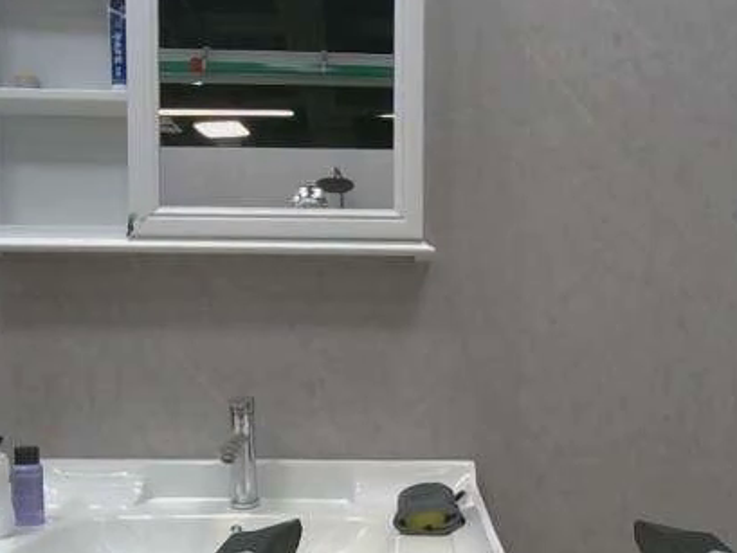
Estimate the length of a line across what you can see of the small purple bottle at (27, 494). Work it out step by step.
Actual size ≈ 11.8 cm
Edges: (27, 447), (27, 525)
Size in the image = 525 - 447 = 78 px
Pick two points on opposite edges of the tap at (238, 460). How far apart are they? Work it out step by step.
Actual size ≈ 19.0 cm
Edges: (235, 399), (241, 509)
Size in the image = √((241 - 235)² + (509 - 399)²) = 110 px
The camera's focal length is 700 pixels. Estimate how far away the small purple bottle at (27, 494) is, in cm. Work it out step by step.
Depth = focal length · actual size / size in the image = 700 · 11.8 / 78 = 105.9 cm
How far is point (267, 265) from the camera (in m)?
1.24
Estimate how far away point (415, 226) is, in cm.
113.9
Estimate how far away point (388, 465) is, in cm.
125.6
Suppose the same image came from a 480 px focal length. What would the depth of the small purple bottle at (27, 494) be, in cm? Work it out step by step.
Depth = focal length · actual size / size in the image = 480 · 11.8 / 78 = 72.6 cm
